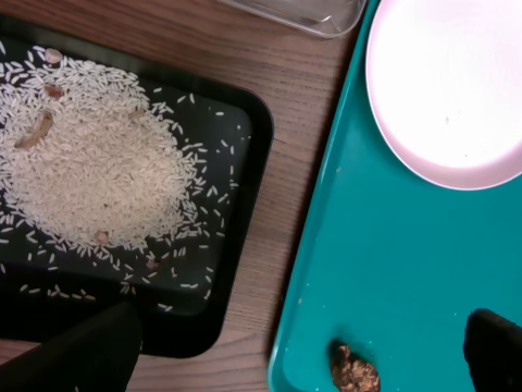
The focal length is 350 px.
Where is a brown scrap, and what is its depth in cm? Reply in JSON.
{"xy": [38, 134], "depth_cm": 22.7}
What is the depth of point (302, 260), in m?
0.283
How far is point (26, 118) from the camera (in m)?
0.224
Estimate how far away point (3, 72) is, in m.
0.217
